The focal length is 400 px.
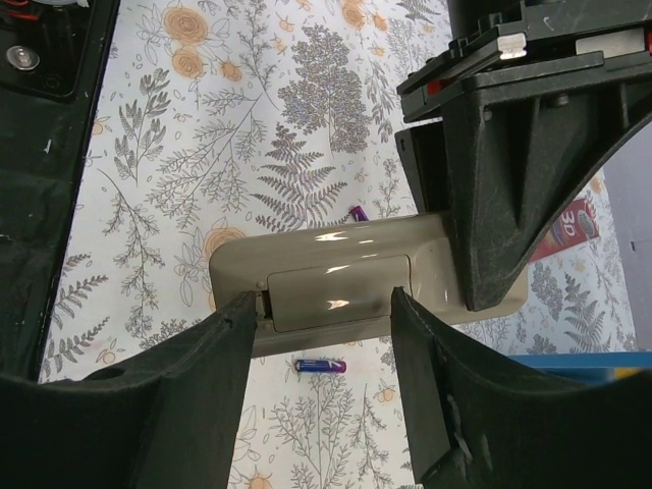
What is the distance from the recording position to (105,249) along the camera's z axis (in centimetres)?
28.9

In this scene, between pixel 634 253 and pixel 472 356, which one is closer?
pixel 472 356

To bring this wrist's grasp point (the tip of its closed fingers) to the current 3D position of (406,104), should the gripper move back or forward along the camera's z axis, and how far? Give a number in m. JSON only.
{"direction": "forward", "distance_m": 0.024}

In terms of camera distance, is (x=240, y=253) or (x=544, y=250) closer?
(x=240, y=253)

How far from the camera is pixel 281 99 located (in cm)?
39.2

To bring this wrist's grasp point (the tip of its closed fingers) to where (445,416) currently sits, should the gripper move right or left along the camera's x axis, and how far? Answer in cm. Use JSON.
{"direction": "right", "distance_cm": 2.6}

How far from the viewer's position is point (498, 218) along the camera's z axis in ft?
0.483

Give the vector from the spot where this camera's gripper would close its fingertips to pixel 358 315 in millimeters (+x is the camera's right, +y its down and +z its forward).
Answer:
(14, 7, 6)

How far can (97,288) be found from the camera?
28.1 cm

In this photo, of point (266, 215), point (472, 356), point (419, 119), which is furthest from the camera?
point (266, 215)

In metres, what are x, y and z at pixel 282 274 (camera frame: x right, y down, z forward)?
(-0.016, 0.009, 0.147)

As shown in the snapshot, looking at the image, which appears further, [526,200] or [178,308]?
[178,308]

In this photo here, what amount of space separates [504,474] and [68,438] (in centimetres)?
6.1

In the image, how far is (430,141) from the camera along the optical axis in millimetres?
174

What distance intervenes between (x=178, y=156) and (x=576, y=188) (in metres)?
0.289

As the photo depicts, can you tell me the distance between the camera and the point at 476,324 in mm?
433

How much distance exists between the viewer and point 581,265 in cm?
54.8

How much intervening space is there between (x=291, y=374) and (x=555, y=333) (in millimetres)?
349

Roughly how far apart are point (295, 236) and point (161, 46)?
11.60 inches

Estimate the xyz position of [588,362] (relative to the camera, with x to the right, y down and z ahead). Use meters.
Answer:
(0.217, 0.094, 0.329)

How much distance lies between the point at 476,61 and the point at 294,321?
0.355ft

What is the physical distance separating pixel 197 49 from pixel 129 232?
0.607ft

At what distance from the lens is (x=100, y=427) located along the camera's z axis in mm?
51

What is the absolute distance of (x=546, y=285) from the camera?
0.503m

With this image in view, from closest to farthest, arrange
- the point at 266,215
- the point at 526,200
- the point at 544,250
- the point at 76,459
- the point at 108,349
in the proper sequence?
the point at 76,459 → the point at 526,200 → the point at 108,349 → the point at 266,215 → the point at 544,250

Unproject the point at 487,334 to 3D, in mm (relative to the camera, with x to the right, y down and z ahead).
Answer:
(176, 94, 436)

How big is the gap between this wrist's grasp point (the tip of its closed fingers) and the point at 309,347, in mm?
23
